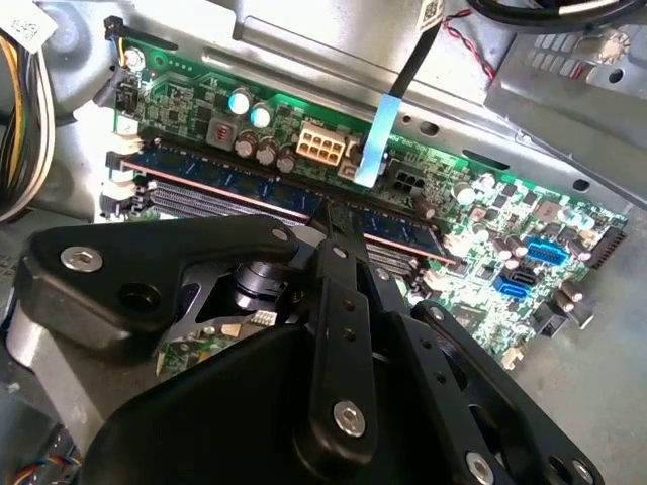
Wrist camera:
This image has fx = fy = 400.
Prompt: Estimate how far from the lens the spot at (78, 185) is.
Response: 192 mm

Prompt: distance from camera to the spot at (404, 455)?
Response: 68 mm

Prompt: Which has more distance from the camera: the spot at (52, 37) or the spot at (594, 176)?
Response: the spot at (52, 37)

